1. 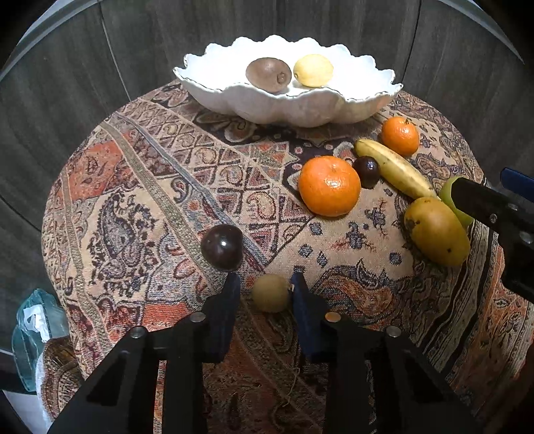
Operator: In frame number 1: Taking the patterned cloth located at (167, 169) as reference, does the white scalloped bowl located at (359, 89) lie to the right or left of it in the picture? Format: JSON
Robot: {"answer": "right"}
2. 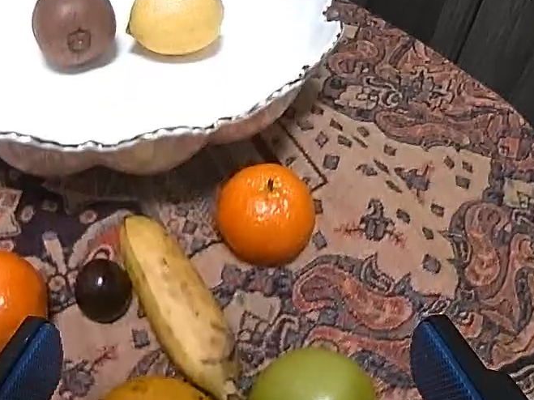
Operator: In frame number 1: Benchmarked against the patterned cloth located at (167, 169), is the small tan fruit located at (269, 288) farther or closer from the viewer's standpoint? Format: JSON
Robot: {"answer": "closer"}
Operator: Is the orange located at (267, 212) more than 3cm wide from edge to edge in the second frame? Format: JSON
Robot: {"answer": true}
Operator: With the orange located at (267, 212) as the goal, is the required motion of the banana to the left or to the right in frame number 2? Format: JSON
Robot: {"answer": "right"}
